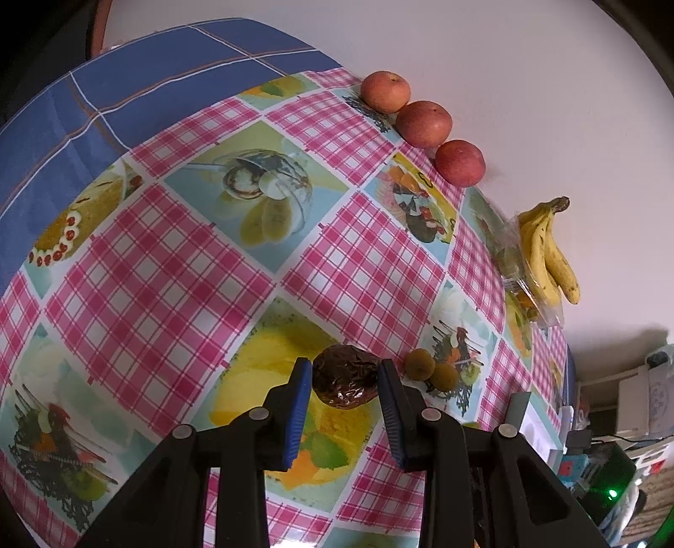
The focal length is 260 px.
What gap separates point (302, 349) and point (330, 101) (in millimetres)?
287

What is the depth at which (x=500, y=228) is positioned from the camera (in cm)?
39.1

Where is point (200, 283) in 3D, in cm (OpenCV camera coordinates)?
(-8.7, -0.8, 14.3)

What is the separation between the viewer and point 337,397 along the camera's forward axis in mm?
113

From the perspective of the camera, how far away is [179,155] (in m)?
0.15

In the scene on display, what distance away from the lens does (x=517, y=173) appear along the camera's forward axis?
0.34 metres

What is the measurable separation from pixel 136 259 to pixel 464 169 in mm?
380

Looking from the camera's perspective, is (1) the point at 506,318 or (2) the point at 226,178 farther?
(1) the point at 506,318

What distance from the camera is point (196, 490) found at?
46mm

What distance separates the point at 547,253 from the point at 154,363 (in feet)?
1.53

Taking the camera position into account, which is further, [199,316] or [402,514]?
[402,514]

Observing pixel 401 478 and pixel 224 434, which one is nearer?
pixel 224 434

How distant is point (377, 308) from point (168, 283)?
15.3cm

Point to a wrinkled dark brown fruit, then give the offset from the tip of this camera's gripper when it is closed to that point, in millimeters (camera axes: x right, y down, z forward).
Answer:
(346, 382), offset (2, 3, -19)

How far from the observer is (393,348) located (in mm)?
202

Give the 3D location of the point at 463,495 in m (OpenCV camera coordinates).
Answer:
(0.028, 0.045, 0.041)

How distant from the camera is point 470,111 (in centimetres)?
29.9

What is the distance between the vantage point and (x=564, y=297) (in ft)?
1.43
